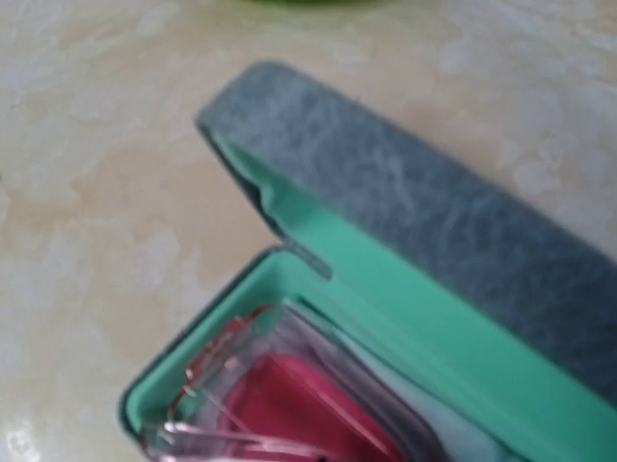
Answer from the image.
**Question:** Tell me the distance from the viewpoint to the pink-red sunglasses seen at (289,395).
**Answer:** approx. 12 centimeters

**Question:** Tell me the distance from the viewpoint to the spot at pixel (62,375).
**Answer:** approx. 14 centimeters

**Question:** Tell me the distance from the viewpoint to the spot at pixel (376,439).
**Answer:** approx. 11 centimeters

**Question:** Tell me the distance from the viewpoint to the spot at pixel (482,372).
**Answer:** approx. 11 centimeters

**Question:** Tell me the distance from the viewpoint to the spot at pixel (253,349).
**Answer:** approx. 13 centimeters

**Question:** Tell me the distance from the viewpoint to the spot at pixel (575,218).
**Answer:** approx. 15 centimeters

